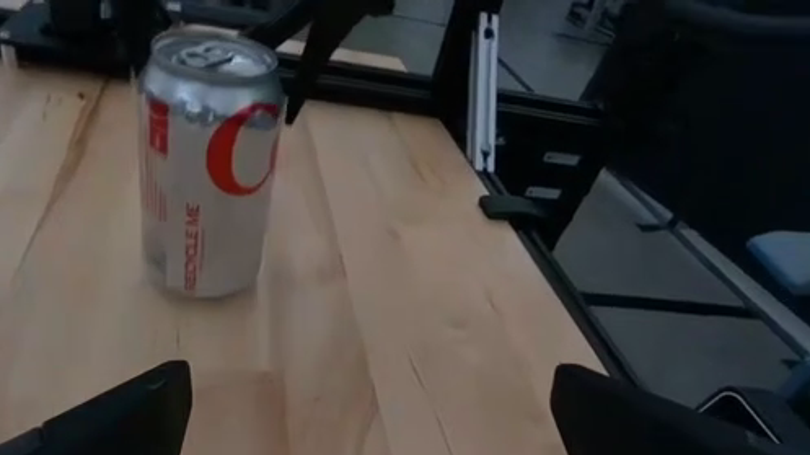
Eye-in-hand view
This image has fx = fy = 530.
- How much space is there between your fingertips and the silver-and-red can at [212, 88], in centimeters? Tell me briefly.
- 16.5 cm in a straight line.
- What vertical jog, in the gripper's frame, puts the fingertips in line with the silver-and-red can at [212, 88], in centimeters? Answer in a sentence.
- Move 6.3 cm up.
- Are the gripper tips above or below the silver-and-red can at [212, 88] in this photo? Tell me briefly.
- The gripper tips appear below the silver-and-red can at [212, 88] in the photo.
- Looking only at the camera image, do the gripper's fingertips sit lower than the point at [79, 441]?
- No.
